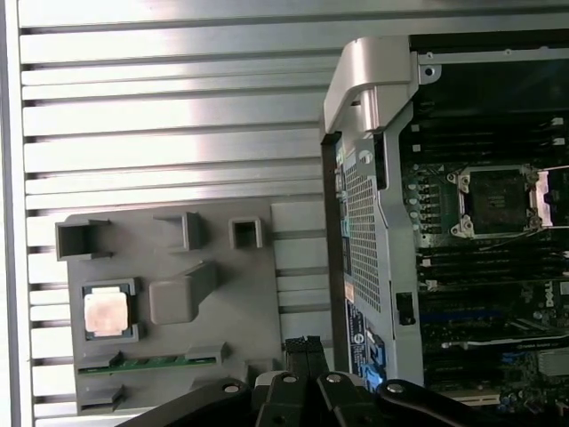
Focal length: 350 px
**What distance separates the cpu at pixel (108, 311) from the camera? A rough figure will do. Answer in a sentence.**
It's 35 cm away.

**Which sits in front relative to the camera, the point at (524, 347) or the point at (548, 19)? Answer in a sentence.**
Pretty sure it's the point at (524, 347).

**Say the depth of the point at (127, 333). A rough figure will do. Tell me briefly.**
36 cm or so.

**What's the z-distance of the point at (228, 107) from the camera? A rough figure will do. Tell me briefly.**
Roughly 38 cm from the viewpoint.

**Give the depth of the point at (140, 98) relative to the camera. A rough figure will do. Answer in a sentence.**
It's 38 cm away.

